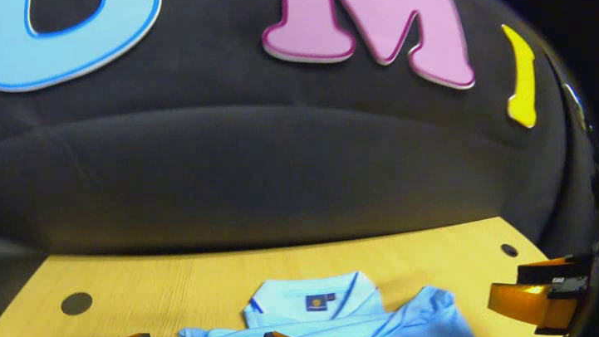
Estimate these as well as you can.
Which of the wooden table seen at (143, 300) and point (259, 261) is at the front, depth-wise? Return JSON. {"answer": "wooden table seen at (143, 300)"}
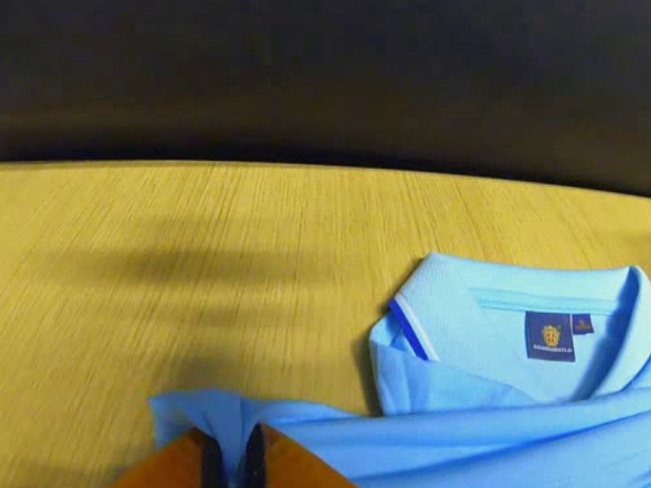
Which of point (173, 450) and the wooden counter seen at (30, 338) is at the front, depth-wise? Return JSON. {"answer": "point (173, 450)"}
